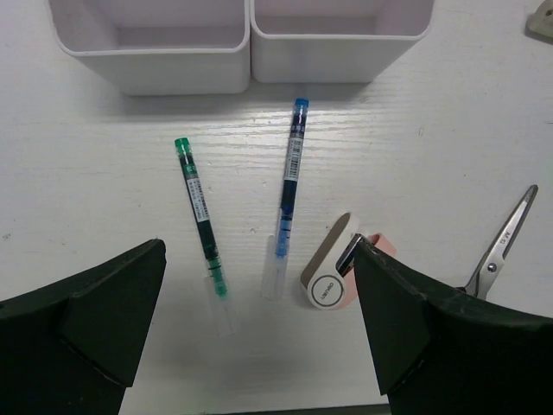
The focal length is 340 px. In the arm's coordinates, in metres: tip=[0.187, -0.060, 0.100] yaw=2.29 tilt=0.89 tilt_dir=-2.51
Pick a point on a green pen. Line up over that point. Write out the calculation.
Green pen: pixel (200, 216)
Going straight down, the gripper lands at: (250, 234)
Offset right in the image ≈ -0.034 m
Offset up in the image ≈ 0.013 m
Image right, in the arm's axes = (cos(yaw), sin(yaw)) = (cos(2.29), sin(2.29)) = (-0.659, 0.752)
Image up, in the arm's axes = (-sin(yaw), cos(yaw)) = (-0.752, -0.659)
Move = offset right × image right + offset up × image up = -0.034 × (-0.659, 0.752) + 0.013 × (-0.752, -0.659) = (0.013, -0.034) m
Target = tip + move = (0.187, -0.060) + (0.013, -0.034) = (0.200, -0.094) m
Distance to move = √(0.013² + (-0.034)²) = 0.036 m
Lined up before moving (within 0.02 m)? 0.036 ≥ 0.02, so no
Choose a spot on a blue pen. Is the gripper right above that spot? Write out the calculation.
Blue pen: pixel (289, 186)
Going straight down, the gripper lands at: (250, 234)
Offset right in the image ≈ 0.027 m
Offset up in the image ≈ 0.034 m
Image right, in the arm's axes = (cos(yaw), sin(yaw)) = (cos(2.29), sin(2.29)) = (-0.659, 0.752)
Image up, in the arm's axes = (-sin(yaw), cos(yaw)) = (-0.752, -0.659)
Move = offset right × image right + offset up × image up = 0.027 × (-0.659, 0.752) + 0.034 × (-0.752, -0.659) = (-0.043, -0.002) m
Target = tip + move = (0.187, -0.060) + (-0.043, -0.002) = (0.144, -0.062) m
Distance to move = √((-0.043)² + (-0.002)²) = 0.043 m
Lined up (within 0.02 m)? 0.043 ≥ 0.02, so no
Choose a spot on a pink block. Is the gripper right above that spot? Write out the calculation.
Pink block: pixel (333, 275)
Going straight down, the gripper lands at: (250, 234)
Offset right in the image ≈ 0.052 m
Offset up in the image ≈ -0.026 m
Image right, in the arm's axes = (cos(yaw), sin(yaw)) = (cos(2.29), sin(2.29)) = (-0.659, 0.752)
Image up, in the arm's axes = (-sin(yaw), cos(yaw)) = (-0.752, -0.659)
Move = offset right × image right + offset up × image up = 0.052 × (-0.659, 0.752) + (-0.026) × (-0.752, -0.659) = (-0.015, 0.056) m
Target = tip + move = (0.187, -0.060) + (-0.015, 0.056) = (0.172, -0.004) m
Distance to move = √((-0.015)² + 0.056²) = 0.058 m
Lined up (within 0.02 m)? 0.058 ≥ 0.02, so no
